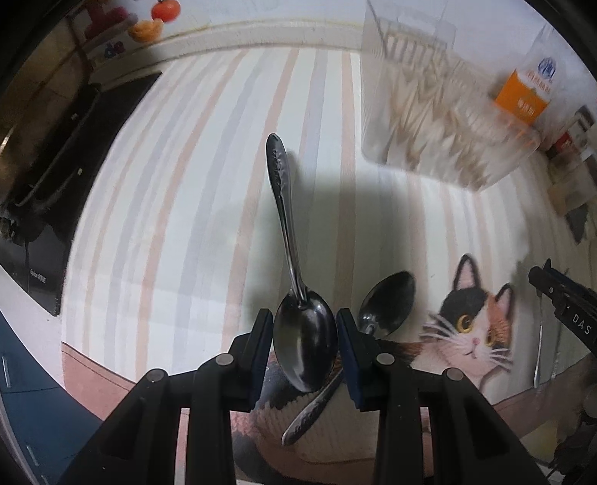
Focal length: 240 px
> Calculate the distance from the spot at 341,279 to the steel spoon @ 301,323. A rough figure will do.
7 cm.
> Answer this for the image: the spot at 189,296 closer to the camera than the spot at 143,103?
Yep.
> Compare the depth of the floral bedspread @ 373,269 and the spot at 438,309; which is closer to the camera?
No floral bedspread visible.
